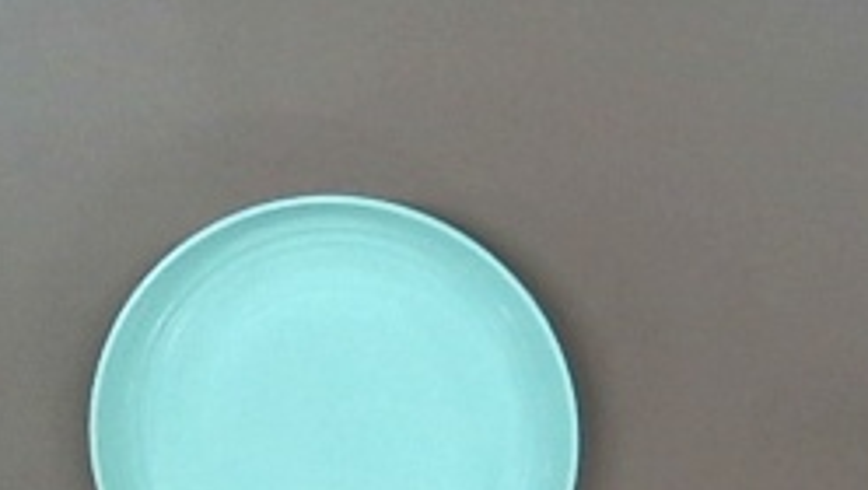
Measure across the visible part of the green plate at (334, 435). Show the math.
Physical span ≈ 20.2 cm
Edge pixels: (89, 435), (582, 435)
Span in pixels = 582 - 89 = 493 px
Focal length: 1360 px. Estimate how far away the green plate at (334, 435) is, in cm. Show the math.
Distance from the camera = focal length * physical span / span in pixels = 1360 * 20.2 / 493 = 55.7 cm
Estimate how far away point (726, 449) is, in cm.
57.3
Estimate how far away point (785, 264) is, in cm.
55.8
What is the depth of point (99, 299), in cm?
56.8
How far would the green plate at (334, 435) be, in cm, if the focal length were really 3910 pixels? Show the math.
Distance from the camera = focal length * physical span / span in pixels = 3910 * 20.2 / 493 = 160.2 cm
